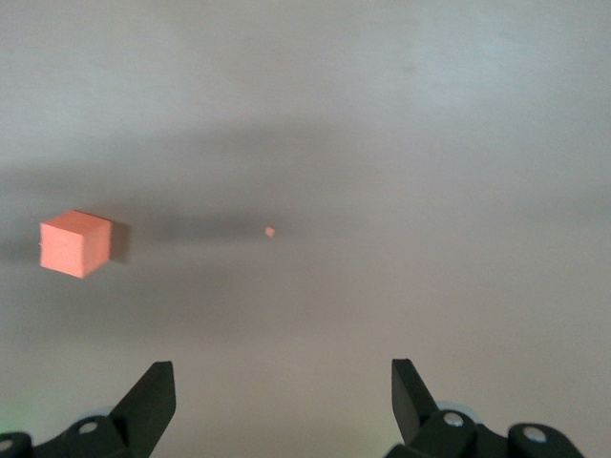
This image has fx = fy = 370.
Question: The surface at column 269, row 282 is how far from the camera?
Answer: 533 mm or so.

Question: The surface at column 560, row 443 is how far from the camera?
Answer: 92 mm or so.

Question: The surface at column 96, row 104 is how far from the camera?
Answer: 477 mm or so.

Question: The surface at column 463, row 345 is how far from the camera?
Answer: 529 mm or so.

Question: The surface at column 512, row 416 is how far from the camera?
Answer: 559 mm or so.

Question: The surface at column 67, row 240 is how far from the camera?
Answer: 476 mm or so.

